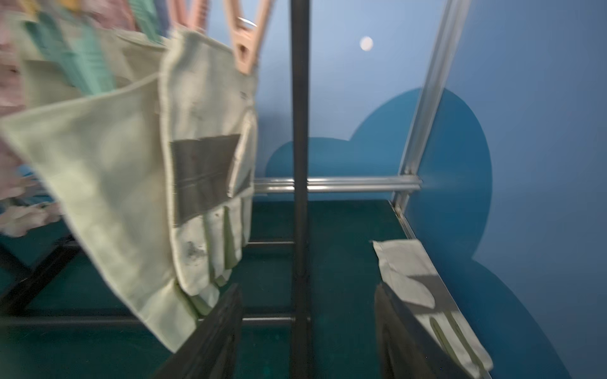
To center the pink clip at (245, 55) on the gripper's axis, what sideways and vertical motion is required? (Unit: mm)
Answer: 49 mm to the left, 95 mm up
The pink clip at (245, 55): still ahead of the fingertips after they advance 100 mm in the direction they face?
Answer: yes
